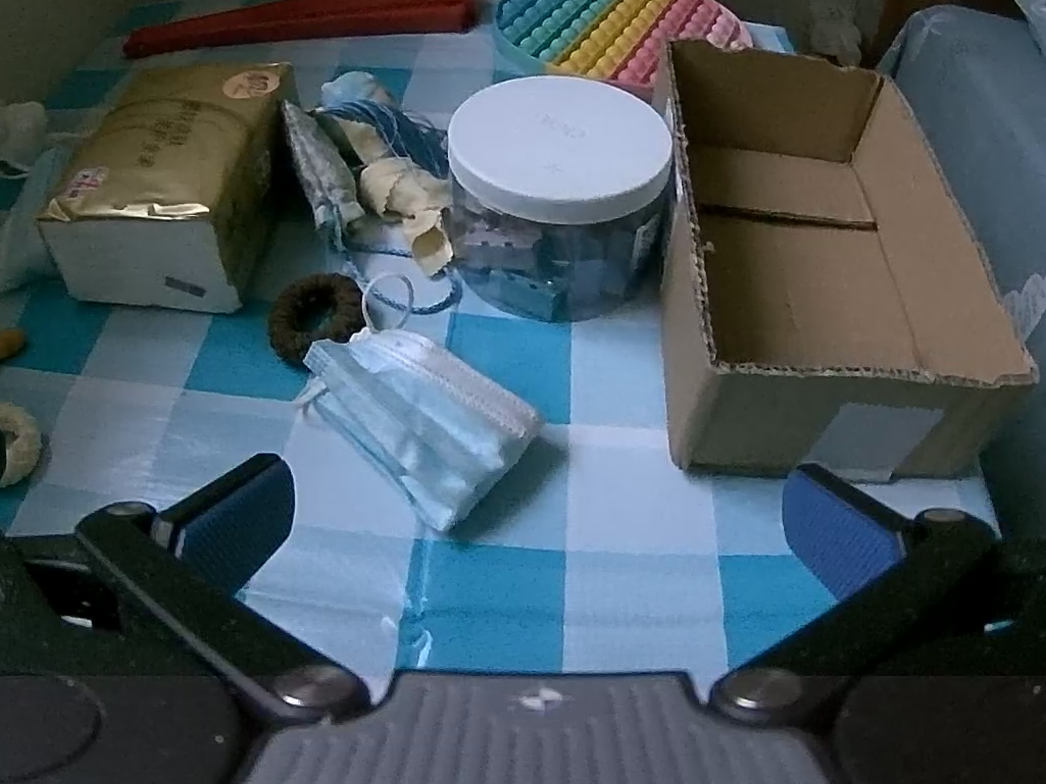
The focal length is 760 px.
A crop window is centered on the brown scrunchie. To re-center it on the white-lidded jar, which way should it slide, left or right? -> right
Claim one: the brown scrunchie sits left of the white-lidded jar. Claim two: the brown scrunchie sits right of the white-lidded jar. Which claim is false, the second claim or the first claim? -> the second claim
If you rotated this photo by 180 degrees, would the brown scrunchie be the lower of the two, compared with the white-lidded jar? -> no
